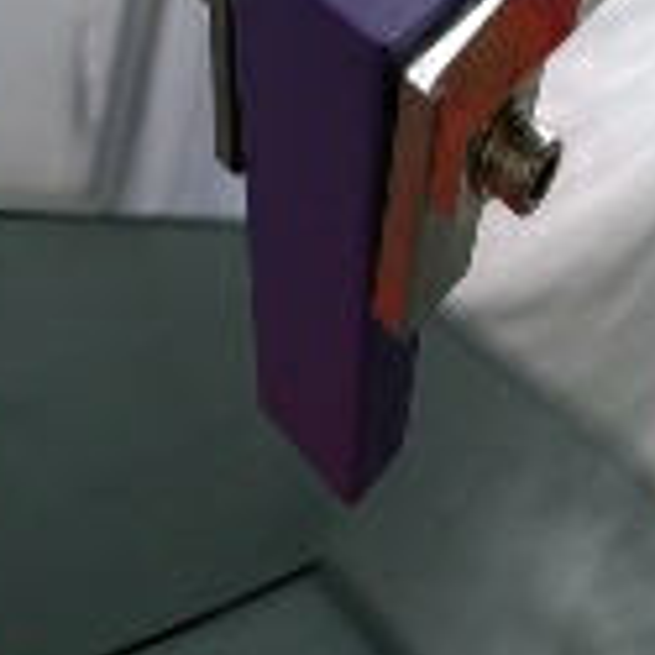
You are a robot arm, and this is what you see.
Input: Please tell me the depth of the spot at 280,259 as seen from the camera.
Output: 6.4 inches
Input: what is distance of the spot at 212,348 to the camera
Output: 23.3 inches
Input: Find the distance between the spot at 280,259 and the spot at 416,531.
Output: 19.7 inches
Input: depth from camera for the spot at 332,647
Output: 23.2 inches
